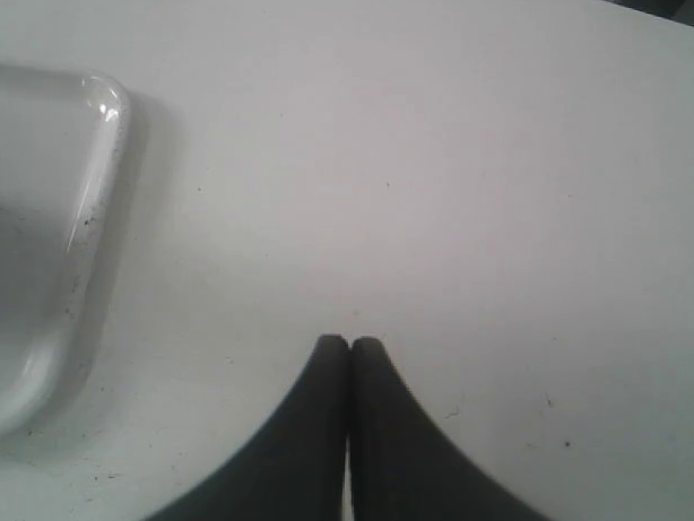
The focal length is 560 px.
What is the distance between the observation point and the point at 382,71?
35.3cm

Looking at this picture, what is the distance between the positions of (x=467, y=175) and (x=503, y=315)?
0.09 meters

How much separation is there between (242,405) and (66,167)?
0.15 m

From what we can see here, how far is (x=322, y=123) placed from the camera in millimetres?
326

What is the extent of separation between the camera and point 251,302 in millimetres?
268

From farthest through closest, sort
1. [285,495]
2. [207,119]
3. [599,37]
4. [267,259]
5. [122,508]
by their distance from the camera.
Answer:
[599,37] → [207,119] → [267,259] → [122,508] → [285,495]

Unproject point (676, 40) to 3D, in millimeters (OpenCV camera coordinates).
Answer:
(251, -168, 419)

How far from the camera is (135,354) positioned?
0.25m

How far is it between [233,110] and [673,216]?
269mm

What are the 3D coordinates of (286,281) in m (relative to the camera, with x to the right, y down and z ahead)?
(-0.030, 0.011, 0.276)

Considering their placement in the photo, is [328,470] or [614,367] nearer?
[328,470]

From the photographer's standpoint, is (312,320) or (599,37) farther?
(599,37)

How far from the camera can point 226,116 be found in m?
0.32

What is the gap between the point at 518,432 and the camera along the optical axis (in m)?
0.26

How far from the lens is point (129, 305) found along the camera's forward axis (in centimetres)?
25.8

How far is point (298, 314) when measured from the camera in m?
0.27

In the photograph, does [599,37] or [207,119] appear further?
[599,37]

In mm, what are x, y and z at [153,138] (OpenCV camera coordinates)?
(-105, -66, 302)

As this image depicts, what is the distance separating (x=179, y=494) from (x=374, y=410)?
17.1cm

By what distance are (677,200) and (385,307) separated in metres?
0.20

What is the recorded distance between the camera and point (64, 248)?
0.26 meters

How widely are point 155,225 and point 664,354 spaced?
268 millimetres

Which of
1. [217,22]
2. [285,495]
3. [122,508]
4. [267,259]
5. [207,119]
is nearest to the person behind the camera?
[285,495]
